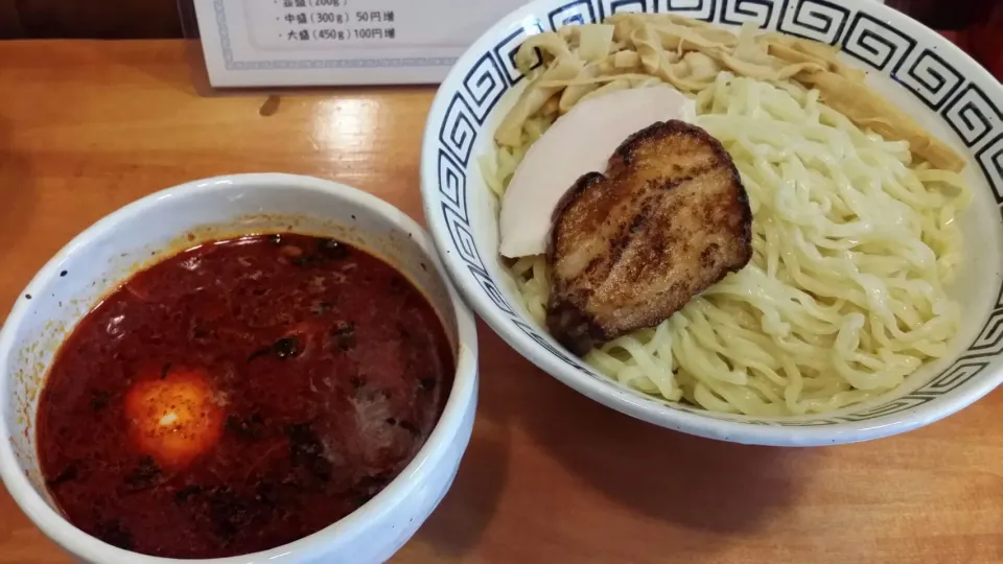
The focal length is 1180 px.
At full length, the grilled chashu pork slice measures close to 8.7 cm.
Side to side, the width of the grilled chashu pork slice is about 5.7 cm.
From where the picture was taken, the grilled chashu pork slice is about 40.3 cm away.
